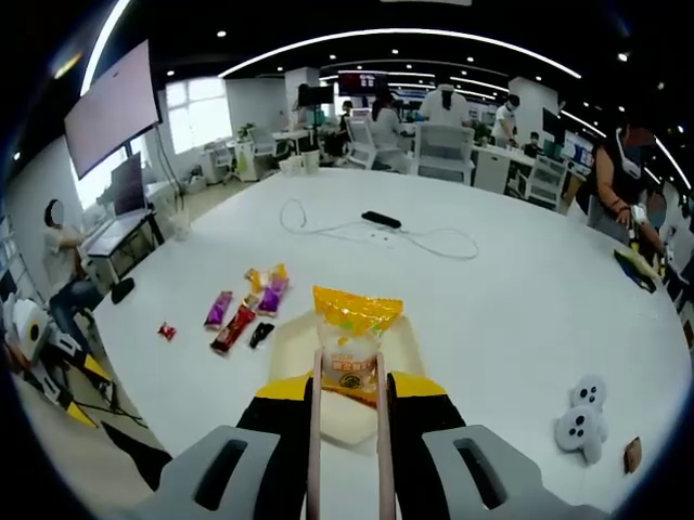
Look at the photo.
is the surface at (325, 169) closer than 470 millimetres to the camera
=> no
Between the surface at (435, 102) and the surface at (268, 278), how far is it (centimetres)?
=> 223.7 centimetres
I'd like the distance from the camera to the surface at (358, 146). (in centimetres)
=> 215.6 centimetres
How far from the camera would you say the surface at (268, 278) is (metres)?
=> 0.427 metres
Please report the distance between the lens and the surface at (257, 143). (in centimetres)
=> 313.0 centimetres
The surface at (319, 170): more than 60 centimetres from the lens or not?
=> yes
